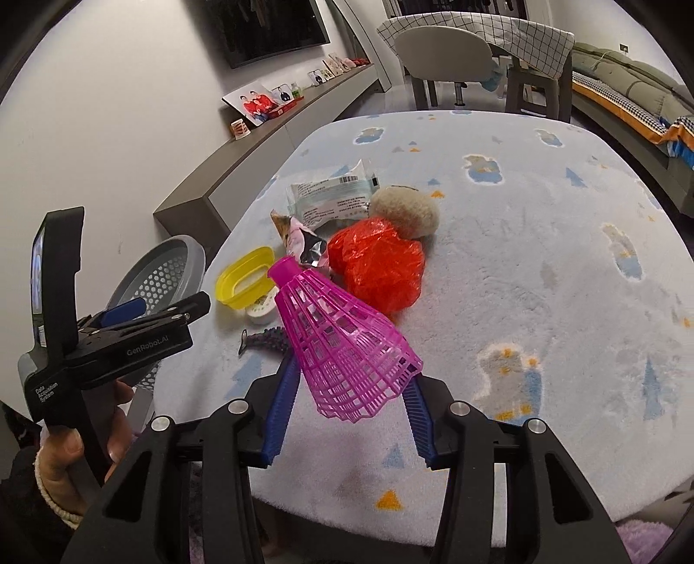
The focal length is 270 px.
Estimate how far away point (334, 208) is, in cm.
27.2
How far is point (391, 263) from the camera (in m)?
0.146
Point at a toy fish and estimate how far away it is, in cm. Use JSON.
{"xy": [273, 339], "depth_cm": 21.0}
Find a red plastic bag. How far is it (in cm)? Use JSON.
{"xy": [381, 267], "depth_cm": 14.7}
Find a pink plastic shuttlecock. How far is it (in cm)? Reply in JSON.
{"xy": [358, 363], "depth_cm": 9.6}
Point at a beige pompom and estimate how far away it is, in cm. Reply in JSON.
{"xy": [410, 210], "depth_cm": 20.1}
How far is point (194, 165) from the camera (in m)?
0.873
